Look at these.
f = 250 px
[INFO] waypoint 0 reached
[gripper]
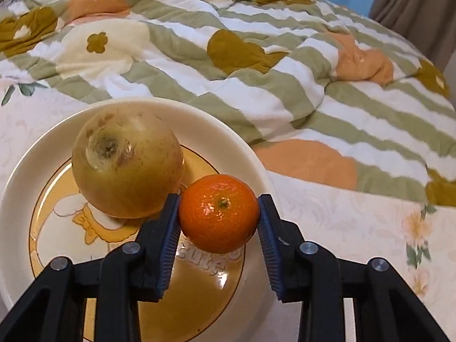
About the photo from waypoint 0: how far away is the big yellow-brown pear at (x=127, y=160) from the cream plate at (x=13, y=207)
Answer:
approximately 11.6cm
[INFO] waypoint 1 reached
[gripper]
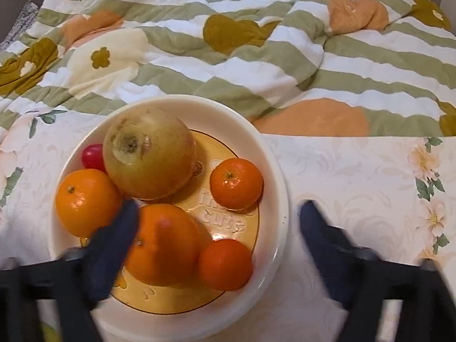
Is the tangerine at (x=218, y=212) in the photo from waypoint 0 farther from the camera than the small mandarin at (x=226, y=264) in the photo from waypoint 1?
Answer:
nope
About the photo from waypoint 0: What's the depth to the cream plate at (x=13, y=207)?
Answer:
approximately 13.2cm
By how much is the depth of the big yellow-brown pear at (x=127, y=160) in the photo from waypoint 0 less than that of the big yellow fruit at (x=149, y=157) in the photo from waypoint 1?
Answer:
3.5cm
